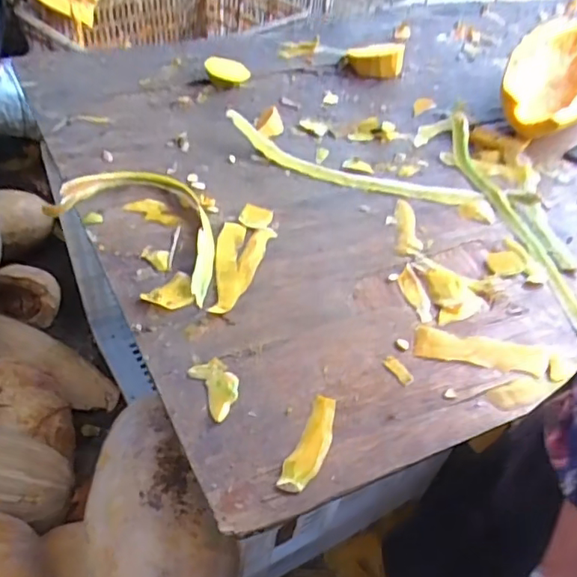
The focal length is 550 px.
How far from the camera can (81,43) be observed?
4.215ft

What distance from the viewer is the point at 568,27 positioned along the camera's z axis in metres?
0.82

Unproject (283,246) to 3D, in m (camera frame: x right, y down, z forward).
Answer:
(-0.005, -0.036, 0.560)

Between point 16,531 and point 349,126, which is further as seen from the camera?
point 349,126

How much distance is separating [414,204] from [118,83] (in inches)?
16.79

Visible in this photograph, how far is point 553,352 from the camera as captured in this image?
1.595ft

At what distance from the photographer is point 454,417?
1.396 ft

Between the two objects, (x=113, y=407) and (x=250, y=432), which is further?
(x=113, y=407)

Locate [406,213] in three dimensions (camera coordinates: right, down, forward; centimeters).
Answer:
(12.8, -7.5, 61.9)

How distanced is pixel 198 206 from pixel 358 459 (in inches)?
12.75

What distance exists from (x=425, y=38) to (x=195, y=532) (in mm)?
885

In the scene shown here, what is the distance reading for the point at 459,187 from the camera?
0.67 metres

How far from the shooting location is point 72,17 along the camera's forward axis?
1.23m

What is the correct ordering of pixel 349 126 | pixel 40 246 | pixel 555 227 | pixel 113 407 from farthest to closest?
pixel 40 246
pixel 113 407
pixel 349 126
pixel 555 227

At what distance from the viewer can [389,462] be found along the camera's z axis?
0.39 meters

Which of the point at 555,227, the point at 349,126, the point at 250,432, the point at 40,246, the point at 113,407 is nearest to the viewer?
the point at 250,432

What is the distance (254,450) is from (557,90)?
0.72 metres

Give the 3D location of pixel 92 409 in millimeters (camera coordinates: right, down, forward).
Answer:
(-292, 185, 811)

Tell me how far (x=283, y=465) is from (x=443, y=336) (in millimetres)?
193

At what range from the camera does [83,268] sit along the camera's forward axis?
84.6 centimetres

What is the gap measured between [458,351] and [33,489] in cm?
44.1

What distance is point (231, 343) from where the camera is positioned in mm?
458

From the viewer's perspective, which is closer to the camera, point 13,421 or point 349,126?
point 13,421
